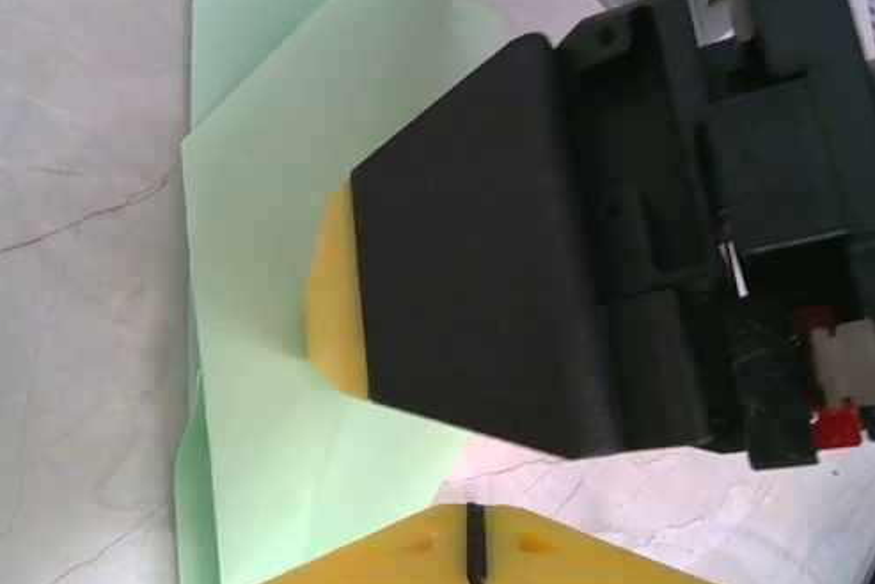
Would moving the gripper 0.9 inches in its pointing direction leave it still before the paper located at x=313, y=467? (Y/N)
Y
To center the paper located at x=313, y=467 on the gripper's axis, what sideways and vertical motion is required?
Shift 3.4 centimetres left and 2.9 centimetres down.
